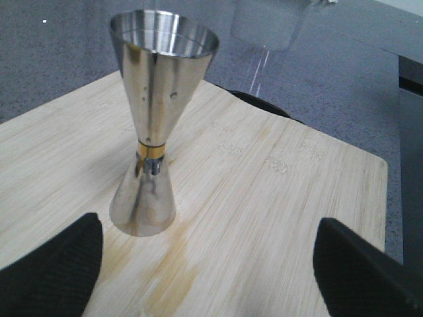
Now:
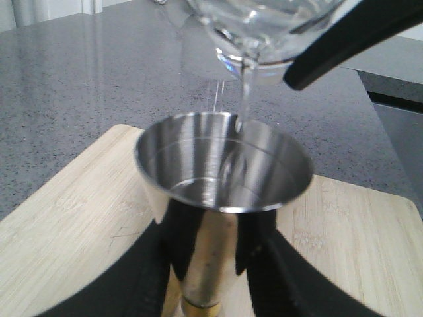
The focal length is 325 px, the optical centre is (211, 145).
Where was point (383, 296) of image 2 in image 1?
[320, 212]
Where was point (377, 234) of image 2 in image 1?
[339, 175]
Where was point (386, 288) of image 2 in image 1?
[326, 208]
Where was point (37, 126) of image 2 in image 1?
[87, 50]
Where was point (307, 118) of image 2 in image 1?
[324, 86]
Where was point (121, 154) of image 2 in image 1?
hidden
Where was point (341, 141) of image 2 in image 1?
[348, 110]
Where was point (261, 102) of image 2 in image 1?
[285, 65]
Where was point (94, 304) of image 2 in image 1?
on the gripper
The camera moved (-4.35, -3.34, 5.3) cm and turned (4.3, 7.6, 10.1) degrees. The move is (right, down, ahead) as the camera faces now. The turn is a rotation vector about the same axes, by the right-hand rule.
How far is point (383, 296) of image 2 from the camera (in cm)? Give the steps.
Same point in image 1: (320, 212)
Lens distortion: small
Corrected for the turn = (320, 212) rotated by (-4.3, -7.6, -10.1) degrees = (287, 219)
Shift in x = 287 - 383 = -96 px
Pixels from centre = 287 - 211 = 76 px
Depth = (focal length * move right - pixels from centre * move ahead) / shift = (325 * (-4.35) - 76 * 5.3) / (-96) = (-1413.75 - 402.8) / (-96) = -1816.55 / (-96) = 18.9 cm
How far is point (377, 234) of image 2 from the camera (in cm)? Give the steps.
Same point in image 1: (339, 175)
Lens distortion: small
Corrected for the turn = (339, 175) rotated by (-4.3, -7.6, -10.1) degrees = (298, 179)
Shift in x = 298 - 377 = -79 px
Pixels from centre = 298 - 211 = 87 px
Depth = (focal length * move right - pixels from centre * move ahead) / shift = (325 * (-4.35) - 87 * 5.3) / (-79) = (-1413.75 - 461.1) / (-79) = -1874.85 / (-79) = 23.7 cm
